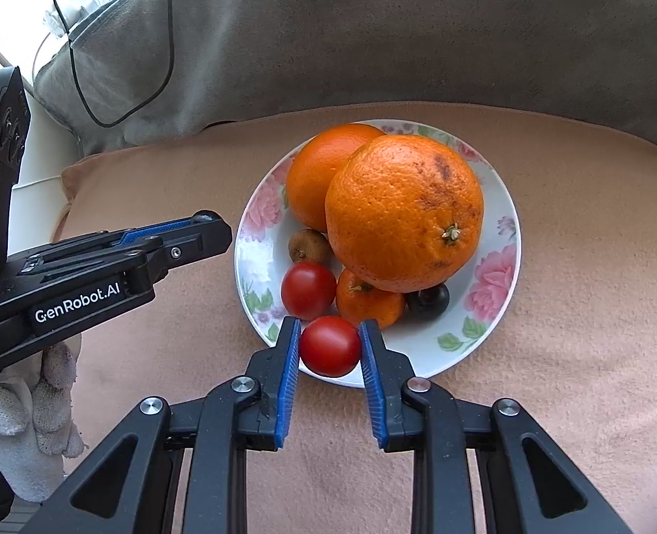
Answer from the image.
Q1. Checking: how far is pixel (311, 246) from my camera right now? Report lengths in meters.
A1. 0.185

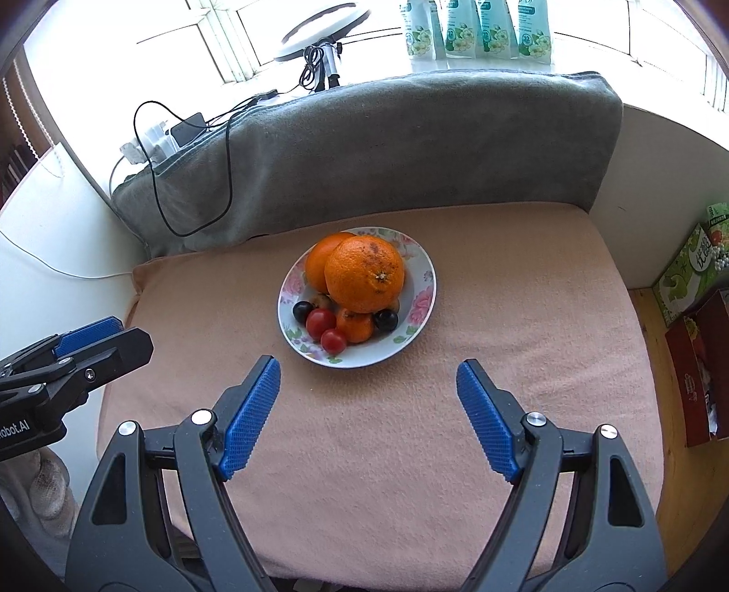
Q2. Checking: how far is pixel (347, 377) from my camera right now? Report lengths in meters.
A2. 0.280

